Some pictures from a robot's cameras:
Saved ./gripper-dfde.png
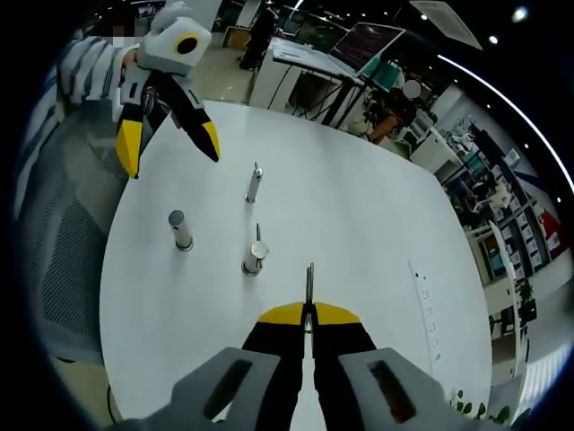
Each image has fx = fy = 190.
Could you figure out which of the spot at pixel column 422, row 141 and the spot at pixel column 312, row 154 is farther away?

spot at pixel column 422, row 141

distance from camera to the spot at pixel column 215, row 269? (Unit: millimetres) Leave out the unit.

223

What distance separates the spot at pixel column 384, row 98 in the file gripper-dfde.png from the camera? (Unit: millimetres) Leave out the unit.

1696

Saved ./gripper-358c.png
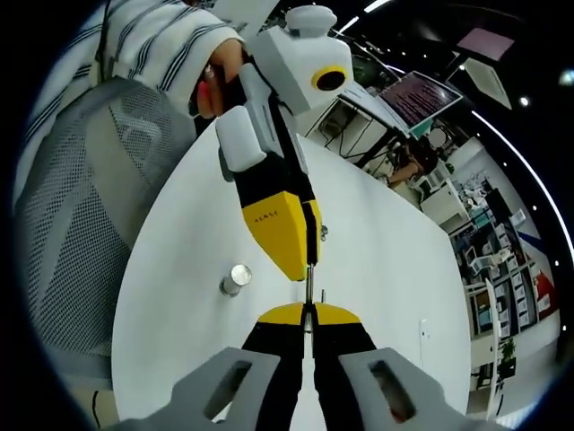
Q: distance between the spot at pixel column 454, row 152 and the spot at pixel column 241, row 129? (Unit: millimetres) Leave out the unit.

6350

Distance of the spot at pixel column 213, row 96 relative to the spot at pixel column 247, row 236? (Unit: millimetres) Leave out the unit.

187

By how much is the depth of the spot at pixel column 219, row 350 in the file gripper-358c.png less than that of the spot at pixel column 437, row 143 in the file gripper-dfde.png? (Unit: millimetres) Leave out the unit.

2230

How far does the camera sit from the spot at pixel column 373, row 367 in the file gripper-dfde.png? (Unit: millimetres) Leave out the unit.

47

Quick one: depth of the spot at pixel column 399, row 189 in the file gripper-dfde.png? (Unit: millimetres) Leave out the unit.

528

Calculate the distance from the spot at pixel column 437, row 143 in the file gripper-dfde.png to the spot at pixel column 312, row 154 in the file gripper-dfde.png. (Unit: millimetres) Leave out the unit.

3229

